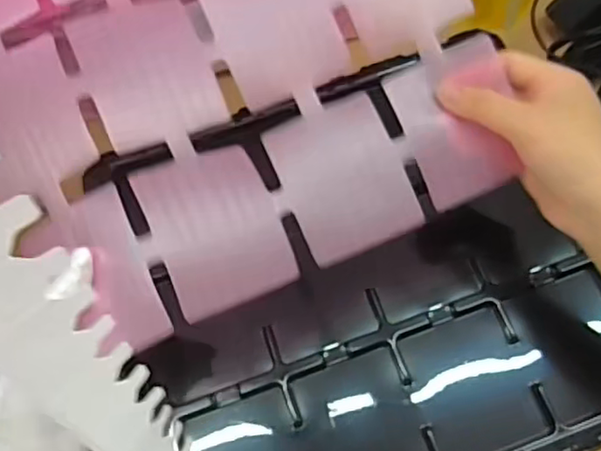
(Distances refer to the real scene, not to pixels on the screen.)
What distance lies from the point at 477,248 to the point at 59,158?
367 mm

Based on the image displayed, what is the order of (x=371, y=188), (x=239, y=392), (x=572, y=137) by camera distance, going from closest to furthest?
(x=572, y=137) → (x=371, y=188) → (x=239, y=392)

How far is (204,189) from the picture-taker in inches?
14.35

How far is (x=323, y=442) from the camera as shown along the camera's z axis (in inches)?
17.00

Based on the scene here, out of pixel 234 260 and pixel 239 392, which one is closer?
pixel 234 260

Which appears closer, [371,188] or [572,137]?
[572,137]

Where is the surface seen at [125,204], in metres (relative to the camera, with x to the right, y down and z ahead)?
(-0.096, -0.012, 0.351)

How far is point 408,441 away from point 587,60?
1.160ft

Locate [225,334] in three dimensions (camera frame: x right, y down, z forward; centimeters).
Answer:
(-7.0, 10.2, 59.7)

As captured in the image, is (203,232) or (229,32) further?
(229,32)

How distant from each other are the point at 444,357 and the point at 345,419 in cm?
8.3

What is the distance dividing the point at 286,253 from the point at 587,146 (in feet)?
0.594

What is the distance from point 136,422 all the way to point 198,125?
0.640 ft

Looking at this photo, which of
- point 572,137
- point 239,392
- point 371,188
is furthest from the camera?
point 239,392

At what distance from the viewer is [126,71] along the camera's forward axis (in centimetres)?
37.3

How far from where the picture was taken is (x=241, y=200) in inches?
14.46

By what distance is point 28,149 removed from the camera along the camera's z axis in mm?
363

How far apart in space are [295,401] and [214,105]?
8.30 inches

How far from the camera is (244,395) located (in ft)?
1.471

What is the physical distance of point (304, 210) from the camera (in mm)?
377

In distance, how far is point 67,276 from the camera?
1.106 ft

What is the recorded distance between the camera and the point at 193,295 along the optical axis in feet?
1.143

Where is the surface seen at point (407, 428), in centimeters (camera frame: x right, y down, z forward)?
(7.4, 13.9, 42.9)
